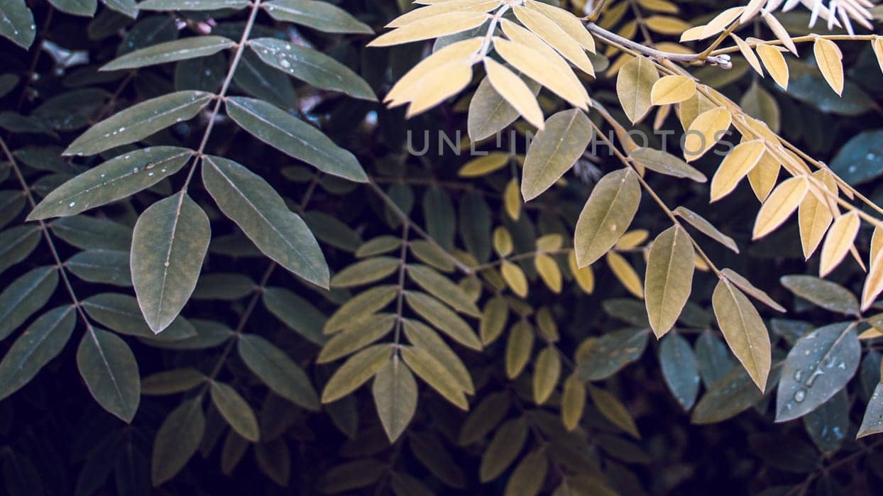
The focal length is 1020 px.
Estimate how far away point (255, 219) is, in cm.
24.9
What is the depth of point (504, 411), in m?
0.345
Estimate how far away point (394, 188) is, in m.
0.345
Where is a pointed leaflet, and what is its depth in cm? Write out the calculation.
Pixel: (111, 181)
Opposite edges: (28, 216), (189, 152)
Span in pixels = sqrt((189 - 28)^2 + (216 - 152)^2) = 173 px
Real span ≈ 4.2 cm
Depth = focal length * real span / span in pixels = 1020 * 4.2 / 173 = 24.8 cm
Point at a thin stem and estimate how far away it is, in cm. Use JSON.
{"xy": [232, 65], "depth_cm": 27.1}
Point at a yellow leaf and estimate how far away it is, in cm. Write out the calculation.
Pixel: (431, 28)
Opposite edges: (367, 44), (487, 14)
Span in pixels = sqrt((487 - 367)^2 + (44 - 14)^2) = 124 px
Real span ≈ 2.6 cm
Depth = focal length * real span / span in pixels = 1020 * 2.6 / 124 = 21.4 cm
